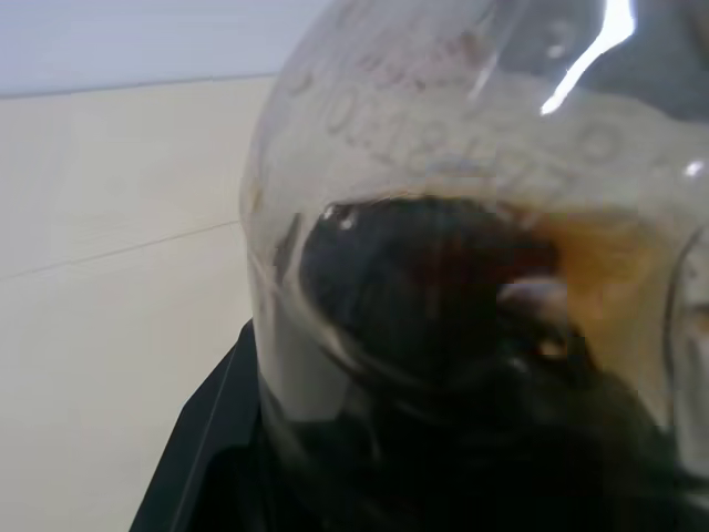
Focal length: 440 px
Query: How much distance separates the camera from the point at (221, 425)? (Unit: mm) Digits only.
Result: 65
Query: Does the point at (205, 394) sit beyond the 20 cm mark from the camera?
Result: No
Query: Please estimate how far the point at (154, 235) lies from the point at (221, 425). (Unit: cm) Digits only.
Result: 23.3
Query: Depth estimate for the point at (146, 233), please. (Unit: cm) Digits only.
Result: 27.0
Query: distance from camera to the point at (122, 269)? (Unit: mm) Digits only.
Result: 241
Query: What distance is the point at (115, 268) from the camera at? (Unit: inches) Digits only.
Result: 9.5
